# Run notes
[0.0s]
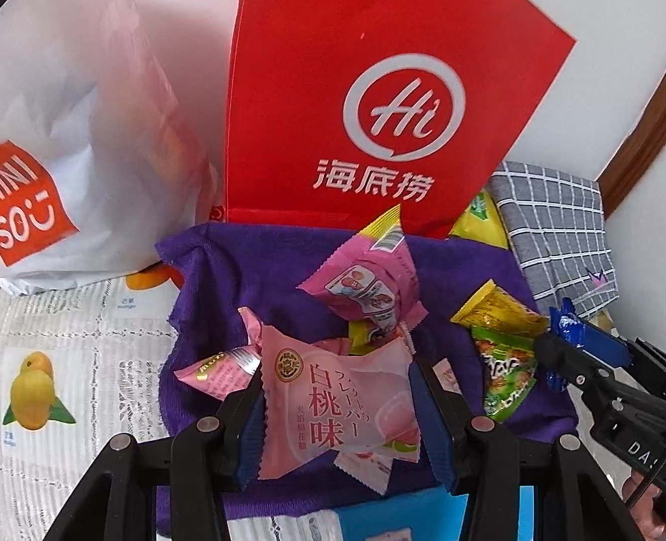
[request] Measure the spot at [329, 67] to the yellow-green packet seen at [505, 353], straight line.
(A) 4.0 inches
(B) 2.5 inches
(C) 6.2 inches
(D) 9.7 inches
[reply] (D) 9.7 inches
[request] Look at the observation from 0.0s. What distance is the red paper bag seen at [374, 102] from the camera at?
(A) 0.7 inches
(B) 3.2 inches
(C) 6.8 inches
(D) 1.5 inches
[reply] (C) 6.8 inches
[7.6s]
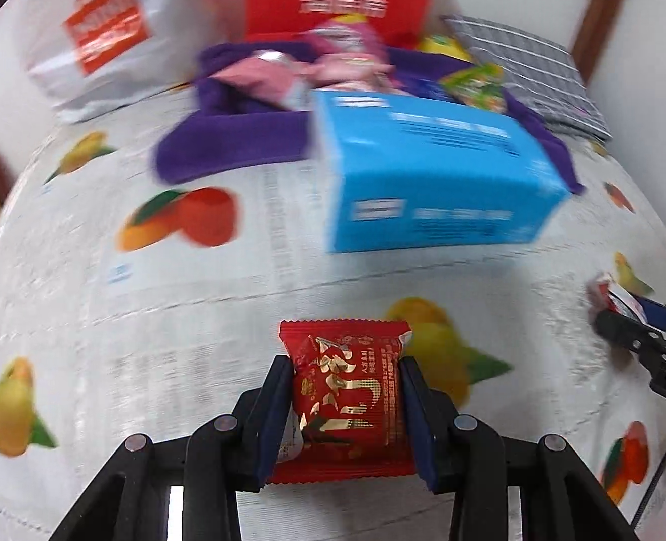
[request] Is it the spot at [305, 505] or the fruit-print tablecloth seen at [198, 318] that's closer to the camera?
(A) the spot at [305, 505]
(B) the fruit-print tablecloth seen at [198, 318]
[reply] (A) the spot at [305, 505]
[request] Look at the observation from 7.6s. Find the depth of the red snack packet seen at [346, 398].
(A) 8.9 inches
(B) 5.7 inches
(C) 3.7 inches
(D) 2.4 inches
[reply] (C) 3.7 inches
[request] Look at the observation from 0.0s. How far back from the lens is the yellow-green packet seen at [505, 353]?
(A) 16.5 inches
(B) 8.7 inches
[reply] (B) 8.7 inches
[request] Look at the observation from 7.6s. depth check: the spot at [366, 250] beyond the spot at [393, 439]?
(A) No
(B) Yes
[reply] (B) Yes
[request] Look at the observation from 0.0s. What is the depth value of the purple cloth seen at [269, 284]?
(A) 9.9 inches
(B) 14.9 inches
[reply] (A) 9.9 inches
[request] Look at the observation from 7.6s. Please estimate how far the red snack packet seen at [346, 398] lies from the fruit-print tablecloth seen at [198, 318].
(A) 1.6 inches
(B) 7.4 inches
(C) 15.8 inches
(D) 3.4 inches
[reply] (D) 3.4 inches
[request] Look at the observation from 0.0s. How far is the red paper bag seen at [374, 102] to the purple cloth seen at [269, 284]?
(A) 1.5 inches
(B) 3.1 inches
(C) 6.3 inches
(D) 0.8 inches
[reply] (C) 6.3 inches
